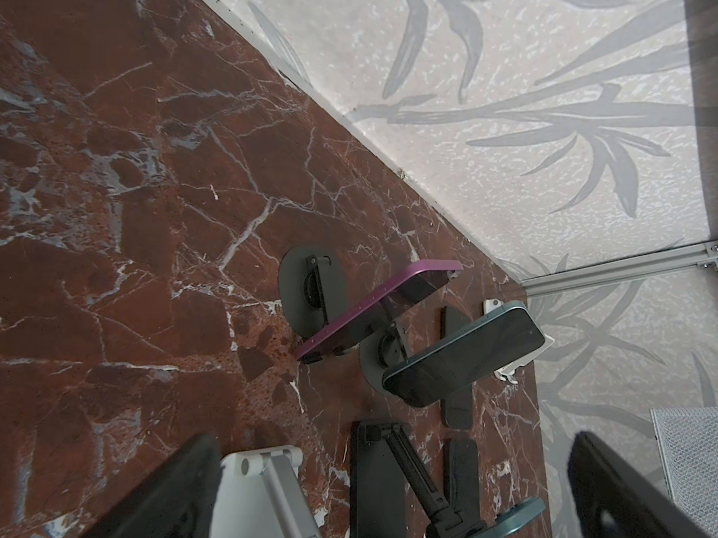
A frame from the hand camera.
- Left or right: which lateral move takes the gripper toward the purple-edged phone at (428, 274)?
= right
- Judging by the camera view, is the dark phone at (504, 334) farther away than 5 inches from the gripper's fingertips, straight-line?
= yes
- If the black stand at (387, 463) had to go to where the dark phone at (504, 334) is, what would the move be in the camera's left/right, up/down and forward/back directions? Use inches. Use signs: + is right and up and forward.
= +4.1, +5.0, -1.6
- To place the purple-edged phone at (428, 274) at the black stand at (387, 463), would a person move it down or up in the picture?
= down
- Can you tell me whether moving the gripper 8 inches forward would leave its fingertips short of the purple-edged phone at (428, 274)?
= no
